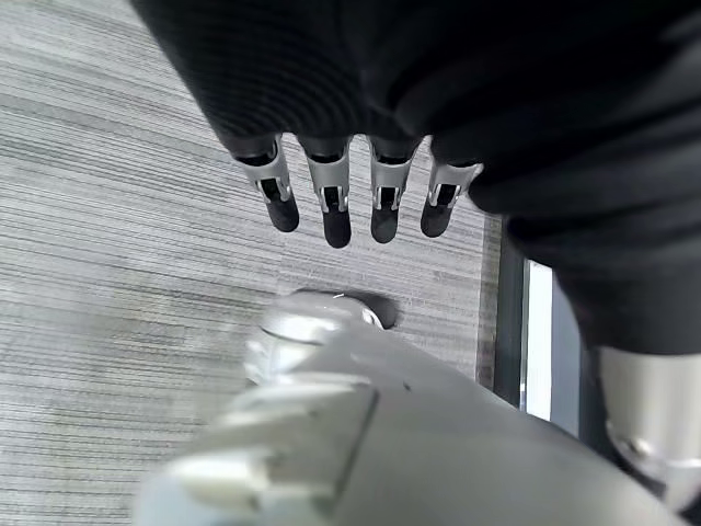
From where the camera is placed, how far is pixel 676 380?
0.065 metres

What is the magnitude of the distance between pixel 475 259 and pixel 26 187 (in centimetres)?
65.9

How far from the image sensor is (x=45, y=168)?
0.440 metres

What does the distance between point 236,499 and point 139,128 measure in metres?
0.538

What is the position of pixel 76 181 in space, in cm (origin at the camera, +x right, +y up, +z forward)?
(-36.8, 13.2, 44.9)

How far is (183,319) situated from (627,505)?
491 millimetres

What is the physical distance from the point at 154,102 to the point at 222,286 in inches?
10.83

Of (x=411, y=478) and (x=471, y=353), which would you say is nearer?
(x=411, y=478)

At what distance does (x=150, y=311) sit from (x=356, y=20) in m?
0.496

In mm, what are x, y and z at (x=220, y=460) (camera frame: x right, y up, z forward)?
(-43, -55, 106)

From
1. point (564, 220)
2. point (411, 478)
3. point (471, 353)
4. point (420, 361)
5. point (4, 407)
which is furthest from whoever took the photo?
point (471, 353)

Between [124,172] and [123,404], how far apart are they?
0.306 m

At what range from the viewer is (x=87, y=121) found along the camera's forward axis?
457 millimetres

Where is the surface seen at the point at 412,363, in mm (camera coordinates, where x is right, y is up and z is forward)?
(28, -42, 177)

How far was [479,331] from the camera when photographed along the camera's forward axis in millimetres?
593

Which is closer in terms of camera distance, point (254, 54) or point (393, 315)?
point (254, 54)

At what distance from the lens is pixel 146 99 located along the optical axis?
0.479 m

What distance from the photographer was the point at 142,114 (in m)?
0.477

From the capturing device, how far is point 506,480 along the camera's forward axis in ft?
0.265

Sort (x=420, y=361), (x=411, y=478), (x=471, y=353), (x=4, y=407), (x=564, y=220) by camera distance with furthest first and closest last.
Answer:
(x=471, y=353)
(x=4, y=407)
(x=420, y=361)
(x=411, y=478)
(x=564, y=220)

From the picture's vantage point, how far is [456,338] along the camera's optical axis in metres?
0.579

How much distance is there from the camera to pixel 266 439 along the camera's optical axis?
111 millimetres

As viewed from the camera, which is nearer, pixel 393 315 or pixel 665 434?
pixel 665 434
